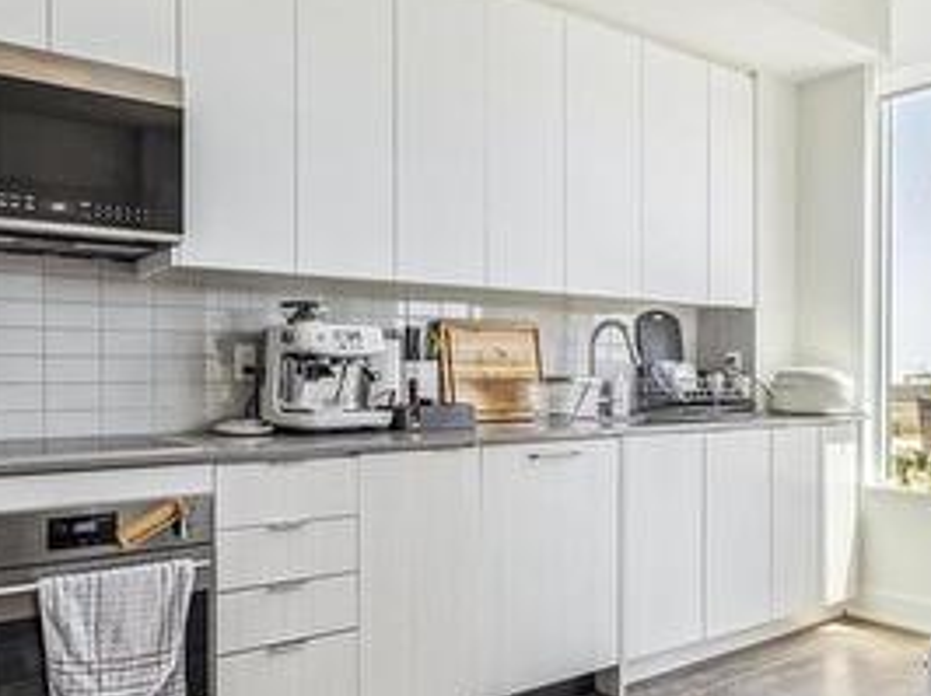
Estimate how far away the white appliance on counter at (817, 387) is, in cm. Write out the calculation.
Edge pixels: (766, 391), (854, 391)
Actual size ≈ 37.5 cm
Size in the image = 854 - 766 = 88 px
Focal length ≈ 880 px
Distance = focal length × actual size / size in the image = 880 × 37.5 / 88 = 375.0 cm
